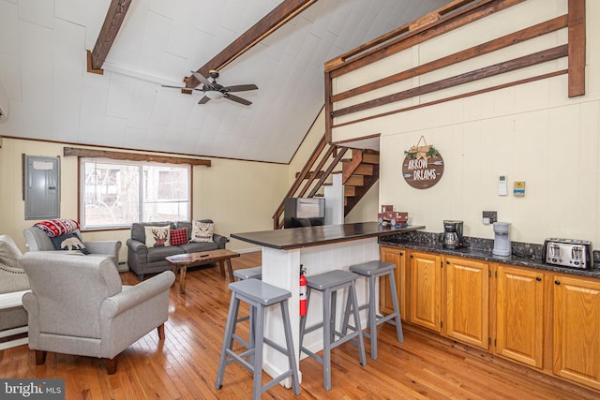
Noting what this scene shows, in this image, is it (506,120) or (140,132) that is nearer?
(506,120)

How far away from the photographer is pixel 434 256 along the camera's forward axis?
2.83 m

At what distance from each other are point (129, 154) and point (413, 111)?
5.09m

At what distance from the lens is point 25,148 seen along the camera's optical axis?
4754mm

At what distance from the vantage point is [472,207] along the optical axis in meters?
2.88

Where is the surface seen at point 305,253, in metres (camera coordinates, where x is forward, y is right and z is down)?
(2.53, 0.04, 0.46)

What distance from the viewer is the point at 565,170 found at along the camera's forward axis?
2336mm

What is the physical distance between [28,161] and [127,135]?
149 centimetres

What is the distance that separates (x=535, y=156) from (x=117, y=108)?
18.6ft

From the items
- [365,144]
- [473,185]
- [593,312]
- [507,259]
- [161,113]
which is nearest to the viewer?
[593,312]

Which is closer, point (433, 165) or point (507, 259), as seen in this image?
point (507, 259)

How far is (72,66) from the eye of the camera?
4.15 metres

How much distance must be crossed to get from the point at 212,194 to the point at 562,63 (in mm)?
6111

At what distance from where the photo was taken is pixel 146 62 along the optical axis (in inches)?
173

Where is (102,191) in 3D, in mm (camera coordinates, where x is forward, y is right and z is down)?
(5516, -3675, -157)

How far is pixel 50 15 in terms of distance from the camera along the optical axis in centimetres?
356

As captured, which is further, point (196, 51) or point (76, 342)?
point (196, 51)

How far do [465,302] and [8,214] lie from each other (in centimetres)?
639

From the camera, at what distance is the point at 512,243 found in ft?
8.56

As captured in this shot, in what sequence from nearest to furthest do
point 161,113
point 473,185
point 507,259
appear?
point 507,259
point 473,185
point 161,113

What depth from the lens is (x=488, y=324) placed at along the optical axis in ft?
8.20

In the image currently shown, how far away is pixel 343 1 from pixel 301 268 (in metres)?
4.49

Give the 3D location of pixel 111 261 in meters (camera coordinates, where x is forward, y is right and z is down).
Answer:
(2.27, -1.45, 0.47)
